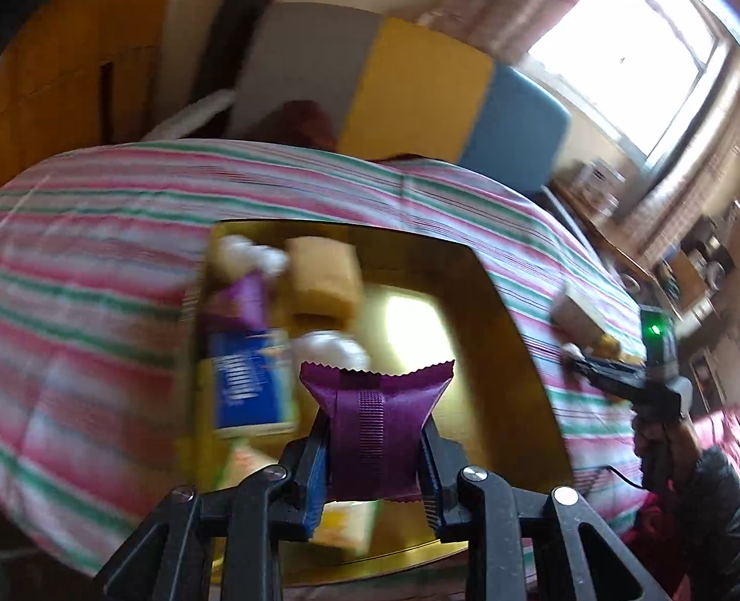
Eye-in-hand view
Q1. Find the depth of the spot at (x=218, y=133). I need it in centimetres. Leave out the unit.
A1. 82.4

Q2. Is the spot at (x=136, y=213) farther from the camera than the spot at (x=114, y=385), or is it the other way around?
A2. spot at (x=136, y=213)

Q3. Depth reading at the spot at (x=296, y=315)? I need it in centimetres. Leave out the unit.
A3. 25.9

Q4. How far is the spot at (x=526, y=518) from me, looking through this camera? I need it in centimetres. Leave out the unit.
A4. 5.5

Q5. Give the depth of the spot at (x=241, y=447) relative to the camera. I need it in centimetres. Leave out the unit.
A5. 16.2

Q6. How far does the spot at (x=239, y=206) lie from the point of view of this shot? I need it in centimetres. Leave out the unit.
A6. 34.7

Q7. Next, the distance between the spot at (x=526, y=518) and the spot at (x=239, y=206). I need it in centimetres. Leave out the unit.
A7. 39.3

Q8. how far apart the spot at (x=241, y=447) and the spot at (x=136, y=213)
I need it in centimetres. Leave out the unit.
A8. 32.1

